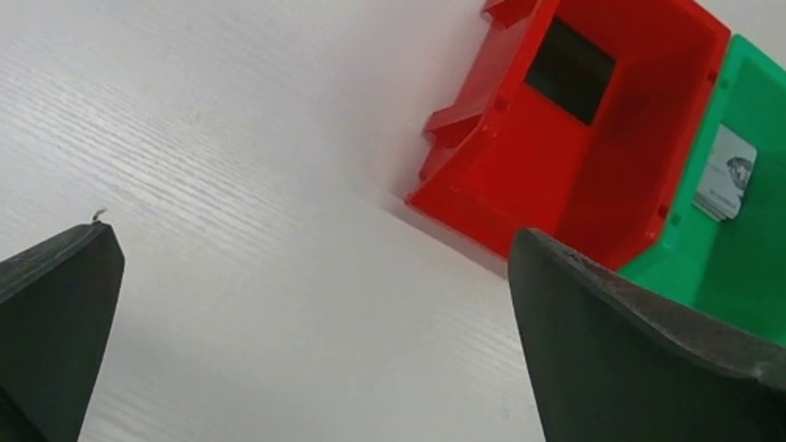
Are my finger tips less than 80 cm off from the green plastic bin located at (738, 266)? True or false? True
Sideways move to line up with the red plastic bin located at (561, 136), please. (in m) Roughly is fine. Right 0.15 m
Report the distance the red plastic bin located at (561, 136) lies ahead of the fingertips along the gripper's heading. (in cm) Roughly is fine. 21 cm
